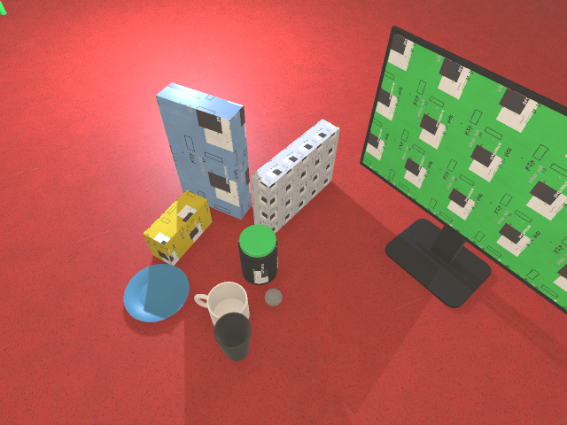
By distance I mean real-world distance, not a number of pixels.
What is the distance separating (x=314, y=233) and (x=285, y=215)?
91mm

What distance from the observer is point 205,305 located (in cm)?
84.5

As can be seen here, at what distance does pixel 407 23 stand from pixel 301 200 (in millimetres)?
1237

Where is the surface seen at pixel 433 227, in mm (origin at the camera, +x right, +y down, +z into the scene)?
(398, 39, 1009)

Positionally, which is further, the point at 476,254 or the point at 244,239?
the point at 476,254

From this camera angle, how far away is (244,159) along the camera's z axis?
0.902 meters

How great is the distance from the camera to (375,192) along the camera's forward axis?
1097 mm

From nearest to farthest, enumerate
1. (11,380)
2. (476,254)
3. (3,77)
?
1. (11,380)
2. (476,254)
3. (3,77)

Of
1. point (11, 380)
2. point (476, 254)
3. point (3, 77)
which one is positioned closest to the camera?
point (11, 380)

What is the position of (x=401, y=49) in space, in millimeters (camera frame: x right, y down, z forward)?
(225, -310, 722)

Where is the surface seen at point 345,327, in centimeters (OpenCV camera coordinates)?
(13.8, 25.4, 84.3)

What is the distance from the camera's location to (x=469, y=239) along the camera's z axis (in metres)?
0.829

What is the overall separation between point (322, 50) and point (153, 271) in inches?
45.84

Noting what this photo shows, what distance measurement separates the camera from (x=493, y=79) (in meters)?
0.619

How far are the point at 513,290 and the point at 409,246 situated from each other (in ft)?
0.837

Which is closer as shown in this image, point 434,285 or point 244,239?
point 244,239

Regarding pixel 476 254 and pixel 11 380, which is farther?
pixel 476 254

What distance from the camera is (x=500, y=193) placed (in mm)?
715

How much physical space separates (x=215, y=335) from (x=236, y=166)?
37.4 centimetres

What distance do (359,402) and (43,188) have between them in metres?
1.003

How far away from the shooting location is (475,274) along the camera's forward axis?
922 millimetres

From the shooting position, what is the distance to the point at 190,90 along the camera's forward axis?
83.2 cm

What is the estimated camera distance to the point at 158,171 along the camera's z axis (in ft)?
3.727
